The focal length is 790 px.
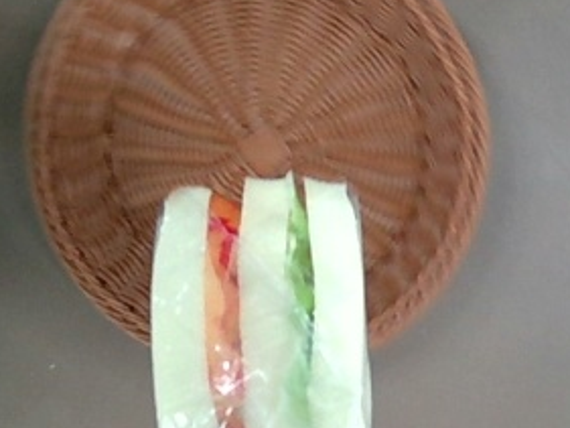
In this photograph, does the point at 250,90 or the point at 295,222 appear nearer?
the point at 295,222

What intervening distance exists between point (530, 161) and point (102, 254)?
0.990 feet

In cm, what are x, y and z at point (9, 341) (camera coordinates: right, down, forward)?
(-20.5, 9.7, 60.7)

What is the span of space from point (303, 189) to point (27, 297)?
468 mm

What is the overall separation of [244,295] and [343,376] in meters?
0.03

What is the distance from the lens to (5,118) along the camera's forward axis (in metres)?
0.58

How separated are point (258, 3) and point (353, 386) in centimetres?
42.1

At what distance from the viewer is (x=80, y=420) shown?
2.000 ft

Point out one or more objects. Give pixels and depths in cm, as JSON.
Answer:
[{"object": "sandwich", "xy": [260, 400], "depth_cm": 14.6}]

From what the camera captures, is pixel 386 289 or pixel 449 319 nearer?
pixel 386 289

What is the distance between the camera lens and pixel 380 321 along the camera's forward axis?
1.690 feet

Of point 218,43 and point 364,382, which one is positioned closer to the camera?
point 364,382

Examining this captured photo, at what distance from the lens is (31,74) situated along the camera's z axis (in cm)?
52.5

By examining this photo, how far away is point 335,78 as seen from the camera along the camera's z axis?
0.54m

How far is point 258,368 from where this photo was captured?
14.9 cm

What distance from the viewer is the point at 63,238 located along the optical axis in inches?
21.14

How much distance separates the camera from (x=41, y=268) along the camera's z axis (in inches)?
23.45

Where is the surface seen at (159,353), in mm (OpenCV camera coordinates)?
(-24, 28, 155)
